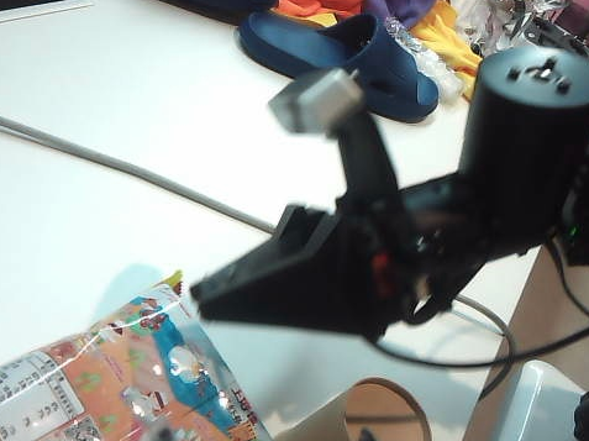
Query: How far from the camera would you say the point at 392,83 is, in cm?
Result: 69.9 centimetres
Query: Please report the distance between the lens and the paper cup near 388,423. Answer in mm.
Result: 295 millimetres
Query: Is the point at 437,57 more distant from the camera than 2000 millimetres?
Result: no
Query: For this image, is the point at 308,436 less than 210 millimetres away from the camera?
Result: no
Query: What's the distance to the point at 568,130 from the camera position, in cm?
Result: 23.9 centimetres
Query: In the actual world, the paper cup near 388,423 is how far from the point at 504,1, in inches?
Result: 41.6 inches
